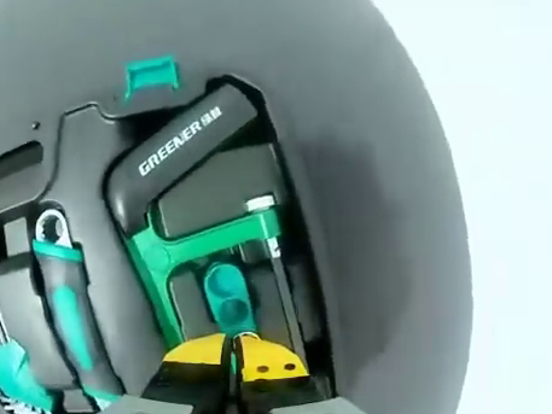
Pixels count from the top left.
**Question:** Is the spot at pixel (109, 18) further away from the camera than the spot at pixel (156, 165)?
a: No
b: Yes
**Answer:** b

**Question:** Estimate how far from the lens the spot at pixel (396, 185) is.
a: 8.0 inches
b: 28.3 inches
c: 15.0 inches
d: 4.2 inches
**Answer:** a

**Question:** From this vantage point, how far off is the spot at pixel (413, 186)?
a: 1.8 inches
b: 3.9 inches
c: 8.3 inches
**Answer:** c

